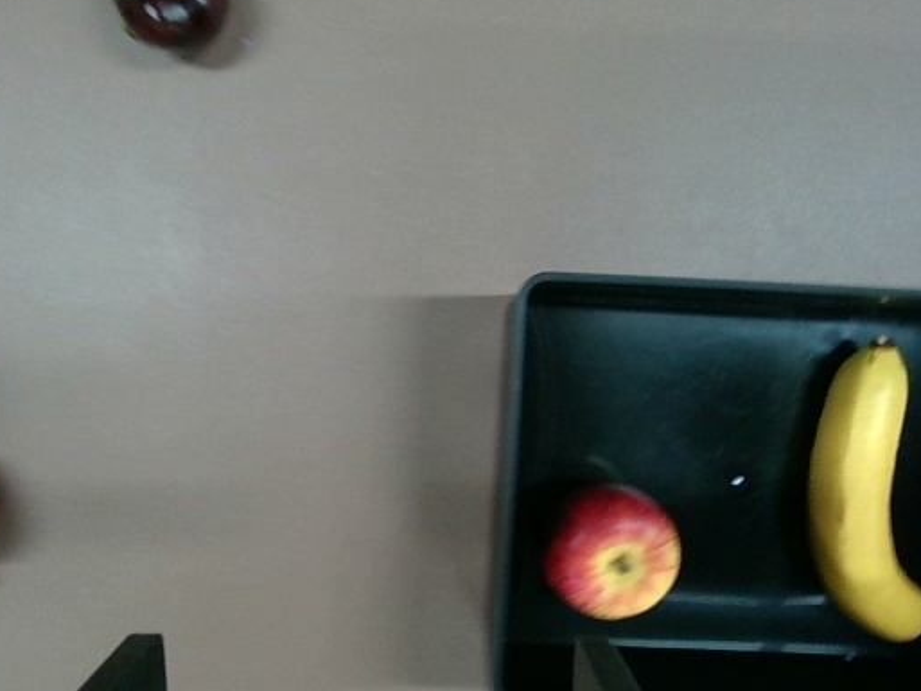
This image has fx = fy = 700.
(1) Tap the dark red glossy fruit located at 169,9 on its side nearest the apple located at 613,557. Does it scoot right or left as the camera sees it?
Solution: left
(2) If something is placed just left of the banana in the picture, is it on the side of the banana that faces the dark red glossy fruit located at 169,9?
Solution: yes
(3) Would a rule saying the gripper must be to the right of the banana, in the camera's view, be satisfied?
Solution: no
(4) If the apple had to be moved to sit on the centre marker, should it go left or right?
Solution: left
